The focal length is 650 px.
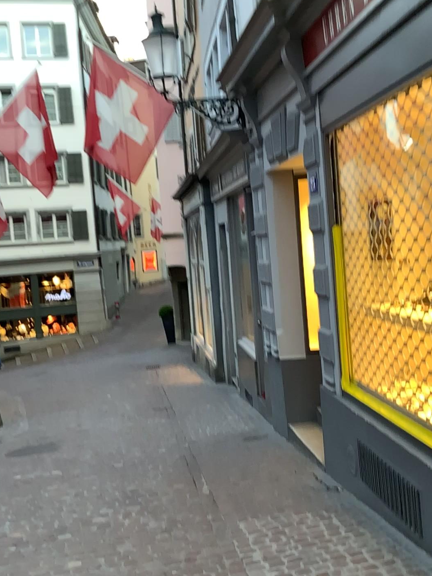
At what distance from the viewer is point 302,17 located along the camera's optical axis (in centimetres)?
476

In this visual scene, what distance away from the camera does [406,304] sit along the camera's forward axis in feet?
14.0

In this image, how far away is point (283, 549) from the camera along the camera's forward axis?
13.6ft

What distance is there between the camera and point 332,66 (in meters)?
4.51

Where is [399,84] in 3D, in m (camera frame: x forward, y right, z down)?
(3.71, 1.05, -1.16)

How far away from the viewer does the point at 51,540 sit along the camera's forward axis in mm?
4716

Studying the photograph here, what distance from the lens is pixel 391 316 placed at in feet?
14.9

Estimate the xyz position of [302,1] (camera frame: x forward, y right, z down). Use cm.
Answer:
(461, 61, -204)

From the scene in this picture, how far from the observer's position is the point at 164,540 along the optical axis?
14.8 ft

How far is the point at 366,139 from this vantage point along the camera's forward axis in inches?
176

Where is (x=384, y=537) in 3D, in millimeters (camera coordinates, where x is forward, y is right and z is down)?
(4168, 1069, 1577)

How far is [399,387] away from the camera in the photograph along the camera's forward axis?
452cm

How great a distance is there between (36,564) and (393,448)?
2.43 meters
